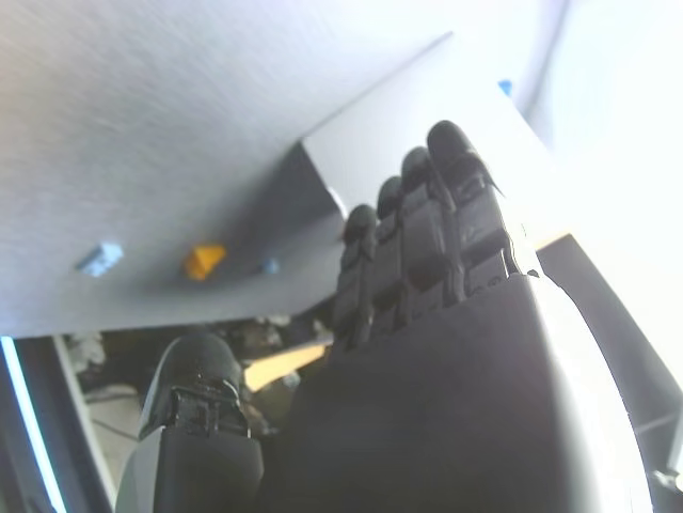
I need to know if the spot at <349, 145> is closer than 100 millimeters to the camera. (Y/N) N
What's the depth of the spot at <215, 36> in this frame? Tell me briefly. Roughly 173 millimeters.
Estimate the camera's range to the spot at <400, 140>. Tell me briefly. It's about 255 millimeters away.
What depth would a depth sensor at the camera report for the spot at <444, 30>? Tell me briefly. Roughly 250 millimeters from the viewpoint.
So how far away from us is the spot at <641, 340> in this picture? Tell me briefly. Depth: 520 millimeters.
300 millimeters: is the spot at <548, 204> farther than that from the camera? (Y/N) N
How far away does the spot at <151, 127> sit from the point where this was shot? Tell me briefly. Looks like 203 millimeters.
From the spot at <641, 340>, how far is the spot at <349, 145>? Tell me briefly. About 533 millimeters apart.
